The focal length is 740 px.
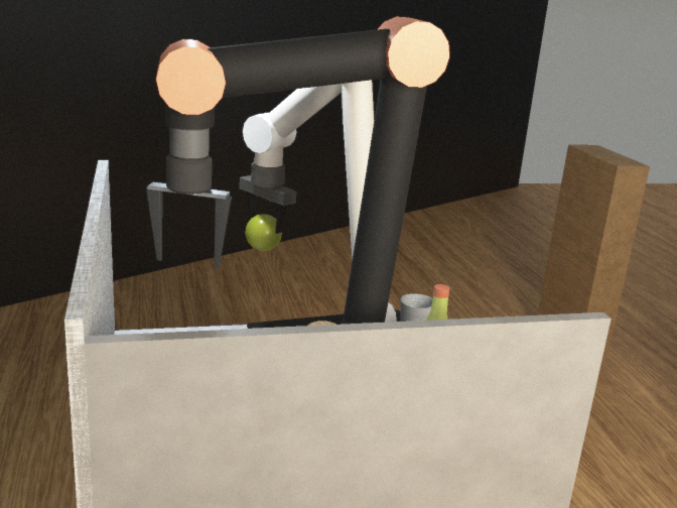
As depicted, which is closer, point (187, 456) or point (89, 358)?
point (89, 358)

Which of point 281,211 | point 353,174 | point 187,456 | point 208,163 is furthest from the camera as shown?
point 281,211

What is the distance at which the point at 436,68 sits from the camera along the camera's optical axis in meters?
1.088

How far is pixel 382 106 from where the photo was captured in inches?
44.45

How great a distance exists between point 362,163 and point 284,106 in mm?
209

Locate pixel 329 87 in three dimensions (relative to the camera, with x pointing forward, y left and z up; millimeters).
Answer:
(1438, 17, 323)

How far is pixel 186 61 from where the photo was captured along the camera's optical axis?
3.321ft

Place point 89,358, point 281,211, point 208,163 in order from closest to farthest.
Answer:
point 89,358 < point 208,163 < point 281,211

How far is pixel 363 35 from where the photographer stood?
1.083 meters

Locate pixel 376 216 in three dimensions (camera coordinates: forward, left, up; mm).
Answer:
(1175, -60, 60)

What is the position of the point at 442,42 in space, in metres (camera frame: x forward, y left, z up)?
(1.077, -0.151, 0.306)

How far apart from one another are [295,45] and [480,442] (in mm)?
634

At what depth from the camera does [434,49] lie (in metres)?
1.078

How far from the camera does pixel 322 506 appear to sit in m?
1.060

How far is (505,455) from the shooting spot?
110.8cm

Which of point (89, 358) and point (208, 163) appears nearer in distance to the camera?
point (89, 358)

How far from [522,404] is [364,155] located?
0.586 meters

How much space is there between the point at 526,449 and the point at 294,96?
2.639ft

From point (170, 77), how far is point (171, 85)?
1.1cm

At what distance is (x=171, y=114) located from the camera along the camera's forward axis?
105.9 cm

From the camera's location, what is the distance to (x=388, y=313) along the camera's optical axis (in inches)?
61.11

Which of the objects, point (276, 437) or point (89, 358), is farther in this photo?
point (276, 437)

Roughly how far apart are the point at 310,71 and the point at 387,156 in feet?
0.583
